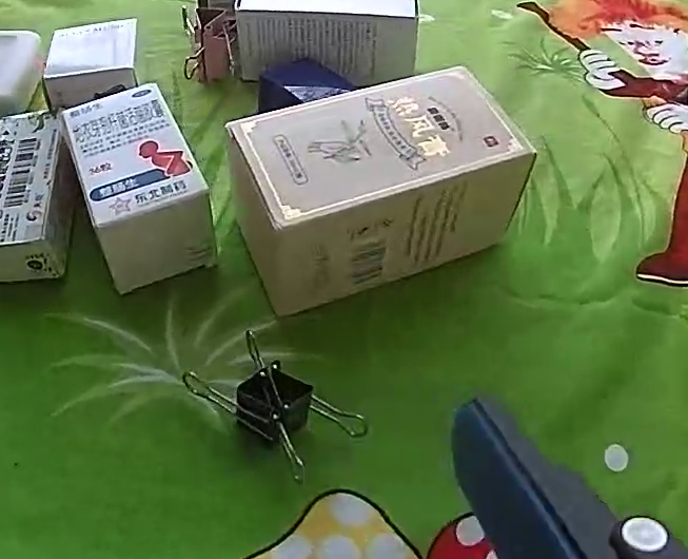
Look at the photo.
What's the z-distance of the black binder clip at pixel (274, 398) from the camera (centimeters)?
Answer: 18.8cm
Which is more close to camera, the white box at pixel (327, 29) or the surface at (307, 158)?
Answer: the surface at (307, 158)
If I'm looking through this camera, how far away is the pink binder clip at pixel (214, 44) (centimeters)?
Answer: 28.4cm
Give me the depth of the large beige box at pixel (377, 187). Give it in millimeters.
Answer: 199mm
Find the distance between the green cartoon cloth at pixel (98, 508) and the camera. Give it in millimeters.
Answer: 183mm
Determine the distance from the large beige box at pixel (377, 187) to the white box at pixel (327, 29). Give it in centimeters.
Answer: 11.4cm
